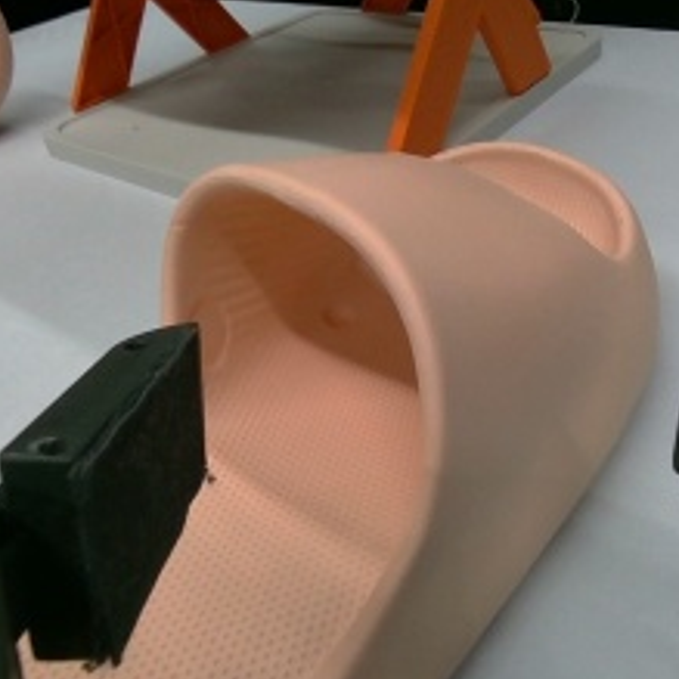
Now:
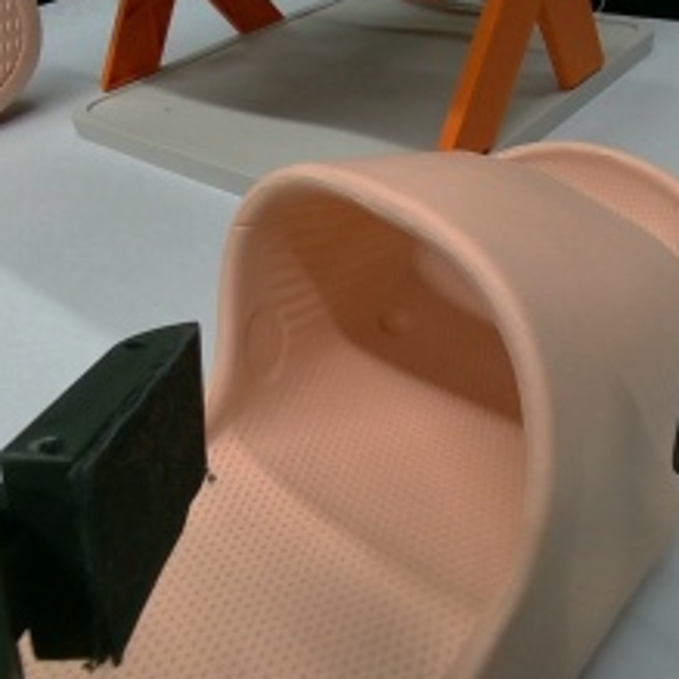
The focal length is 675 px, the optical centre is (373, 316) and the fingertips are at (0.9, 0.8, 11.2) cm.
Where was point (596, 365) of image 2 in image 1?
[498, 347]
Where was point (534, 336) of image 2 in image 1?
[429, 319]
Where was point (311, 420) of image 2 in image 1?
[256, 406]
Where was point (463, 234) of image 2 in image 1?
[371, 225]
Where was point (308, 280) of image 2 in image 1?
[249, 276]
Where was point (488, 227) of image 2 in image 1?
[395, 219]
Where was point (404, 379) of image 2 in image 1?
[345, 366]
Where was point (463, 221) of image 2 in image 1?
[371, 214]
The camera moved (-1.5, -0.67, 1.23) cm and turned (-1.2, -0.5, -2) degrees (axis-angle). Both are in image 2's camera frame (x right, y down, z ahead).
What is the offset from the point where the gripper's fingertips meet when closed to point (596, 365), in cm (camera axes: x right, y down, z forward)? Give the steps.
In image 1: (498, 347)
Lens distortion: small
With the camera's turn undone = (498, 347) rotated by (1.2, 0.5, 2) degrees = (503, 337)
Parallax in x = 503 - 596 = -93 px
Pixels from centre = 503 - 373 = 130 px
Depth = (focal length * move right - pixels from centre * move ahead) / parallax = (675 * (-1.5) - 130 * 1.23) / (-93) = (-1012.5 - 159.9) / (-93) = -1172.4 / (-93) = 12.6 cm
Right of the camera = (x - centre x) * depth / focal length = (596 - 373) * 12.6 / 675 = 4.2 cm
Down from the camera = (y - centre y) * depth / focal length = (365 - 316) * 12.6 / 675 = 0.9 cm
Offset = (right, down, depth) - fingertips = (4.2, 0.9, 12.6) - (0.9, 0.8, 11.2) = (3.3, 0.1, 1.4) cm
Between the fingers? maybe
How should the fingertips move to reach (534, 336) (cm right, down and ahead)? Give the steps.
In image 1: (429, 319)
Lens distortion: small
With the camera's turn undone = (429, 319) rotated by (1.2, 0.5, 2) degrees = (435, 307)
Parallax in x = 435 - 534 = -99 px
Pixels from centre = 435 - 373 = 62 px
Depth = (focal length * move right - pixels from centre * move ahead) / parallax = (675 * (-1.5) - 62 * 1.23) / (-99) = (-1012.5 - 76.26) / (-99) = -1088.76 / (-99) = 11.0 cm
Right of the camera = (x - centre x) * depth / focal length = (534 - 373) * 11.0 / 675 = 2.6 cm
Down from the camera = (y - centre y) * depth / focal length = (336 - 316) * 11.0 / 675 = 0.3 cm
Offset = (right, down, depth) - fingertips = (2.6, 0.3, 11.0) - (0.9, 0.8, 11.2) = (1.7, -0.5, -0.2) cm
Between the fingers? yes
